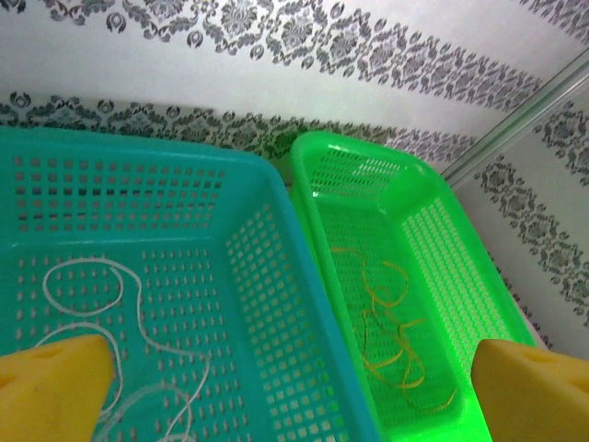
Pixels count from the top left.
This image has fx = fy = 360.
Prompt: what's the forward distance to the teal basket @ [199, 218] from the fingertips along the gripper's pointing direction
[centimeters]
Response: 26.6 centimeters.

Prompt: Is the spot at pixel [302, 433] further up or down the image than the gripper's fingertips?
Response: Down.

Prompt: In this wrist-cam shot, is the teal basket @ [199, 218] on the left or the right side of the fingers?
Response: Left.

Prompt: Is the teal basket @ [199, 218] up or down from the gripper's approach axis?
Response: Down.

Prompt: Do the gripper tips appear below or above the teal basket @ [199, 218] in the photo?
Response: Below.

